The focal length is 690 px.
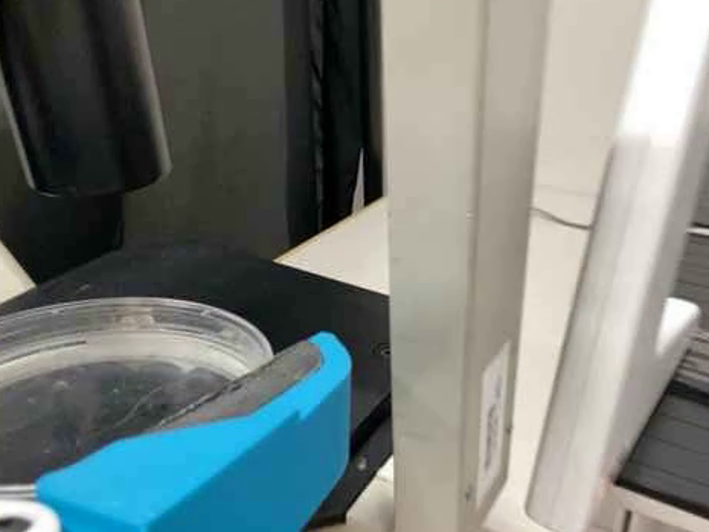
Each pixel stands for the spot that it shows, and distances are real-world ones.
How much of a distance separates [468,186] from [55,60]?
0.134 meters

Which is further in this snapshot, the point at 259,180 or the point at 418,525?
the point at 259,180

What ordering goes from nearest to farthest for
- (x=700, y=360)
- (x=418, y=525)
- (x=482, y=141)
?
(x=482, y=141) < (x=418, y=525) < (x=700, y=360)

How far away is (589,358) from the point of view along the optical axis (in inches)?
7.66

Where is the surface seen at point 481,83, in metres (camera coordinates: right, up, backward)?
(0.024, 0.035, -0.130)

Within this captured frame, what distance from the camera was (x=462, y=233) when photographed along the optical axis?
146 mm

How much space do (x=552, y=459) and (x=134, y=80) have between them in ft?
0.570

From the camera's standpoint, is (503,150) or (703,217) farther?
(703,217)

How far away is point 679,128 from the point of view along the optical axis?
0.172 meters

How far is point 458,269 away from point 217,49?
2.405 ft

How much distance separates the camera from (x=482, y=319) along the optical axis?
0.530 feet

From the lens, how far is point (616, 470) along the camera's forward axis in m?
0.226

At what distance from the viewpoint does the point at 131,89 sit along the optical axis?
218mm

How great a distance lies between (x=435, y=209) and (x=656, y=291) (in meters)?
0.087

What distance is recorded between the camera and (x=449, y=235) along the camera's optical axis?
0.148m

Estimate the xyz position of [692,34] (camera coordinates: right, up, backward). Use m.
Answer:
(0.084, 0.057, -0.168)

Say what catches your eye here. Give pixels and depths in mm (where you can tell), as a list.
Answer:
- petri dish (44,421)
- black microscope stage (212,275): 334 mm

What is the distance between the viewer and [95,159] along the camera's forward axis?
21.8 cm
